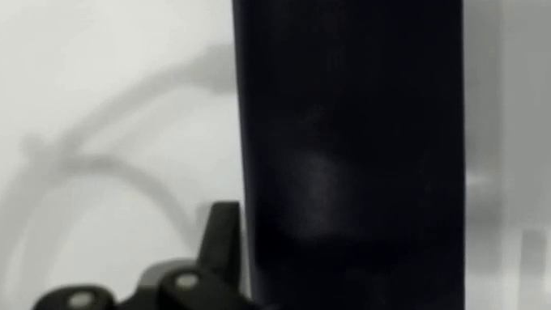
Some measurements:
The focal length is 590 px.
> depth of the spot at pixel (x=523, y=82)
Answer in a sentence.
It's roughly 0.178 m from the lens.
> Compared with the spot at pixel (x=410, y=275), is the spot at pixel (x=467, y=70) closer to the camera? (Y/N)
N
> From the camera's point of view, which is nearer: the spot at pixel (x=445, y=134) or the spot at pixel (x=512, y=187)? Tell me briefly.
The spot at pixel (x=445, y=134), it seems.
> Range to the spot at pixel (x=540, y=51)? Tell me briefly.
Roughly 0.176 m.
